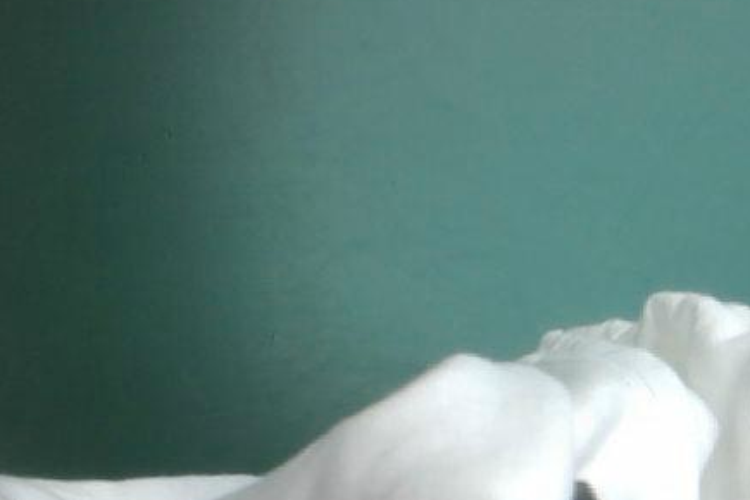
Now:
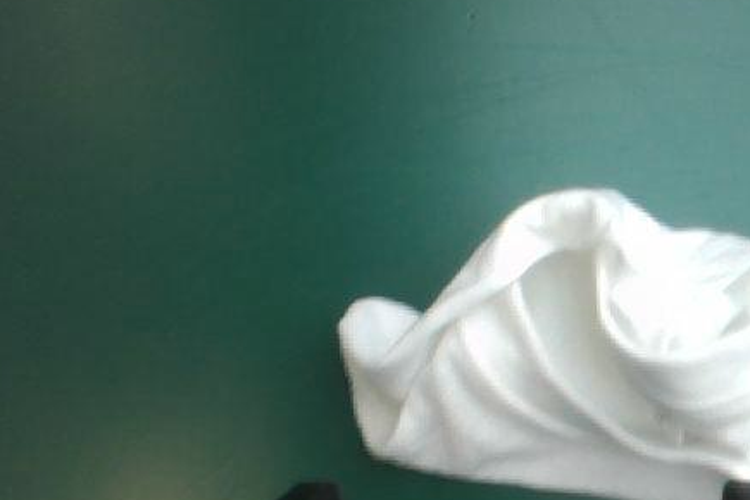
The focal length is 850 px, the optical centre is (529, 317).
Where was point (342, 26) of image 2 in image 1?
out of view
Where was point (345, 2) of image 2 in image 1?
out of view
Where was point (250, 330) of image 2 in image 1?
out of view
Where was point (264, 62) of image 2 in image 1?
out of view
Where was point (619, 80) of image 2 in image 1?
out of view
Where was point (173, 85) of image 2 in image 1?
out of view
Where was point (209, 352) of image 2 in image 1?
out of view
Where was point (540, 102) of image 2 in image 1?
out of view
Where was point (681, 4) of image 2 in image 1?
out of view
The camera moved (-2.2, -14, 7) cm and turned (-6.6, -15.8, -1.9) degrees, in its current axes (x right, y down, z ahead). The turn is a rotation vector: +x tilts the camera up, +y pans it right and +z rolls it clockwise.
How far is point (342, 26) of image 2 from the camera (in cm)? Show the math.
Same point in image 1: out of view, so can't triangulate
Depth ≈ 28.7 cm
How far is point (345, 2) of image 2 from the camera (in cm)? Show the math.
Same point in image 1: out of view, so can't triangulate
Depth ≈ 28.7 cm
